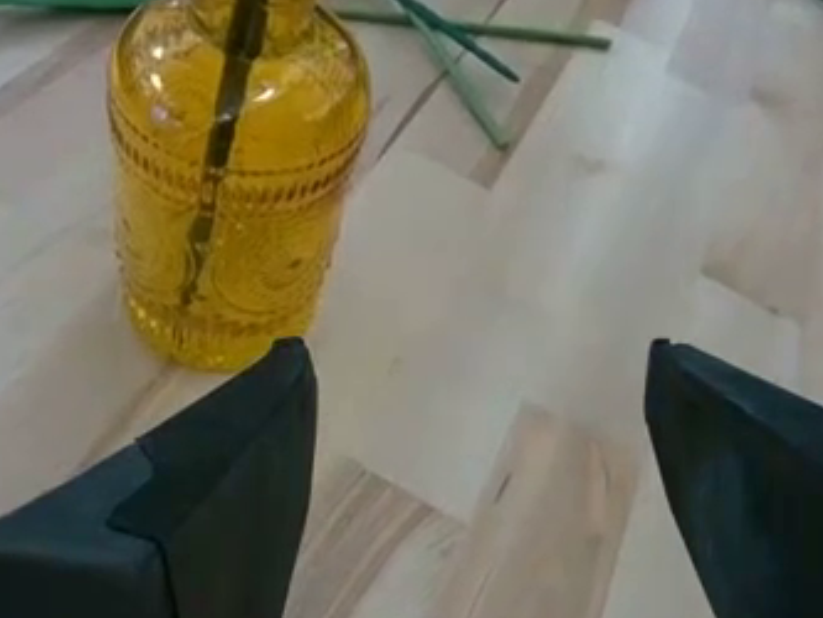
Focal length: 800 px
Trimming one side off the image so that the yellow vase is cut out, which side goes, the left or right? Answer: left
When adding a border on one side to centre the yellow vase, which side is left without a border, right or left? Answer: right
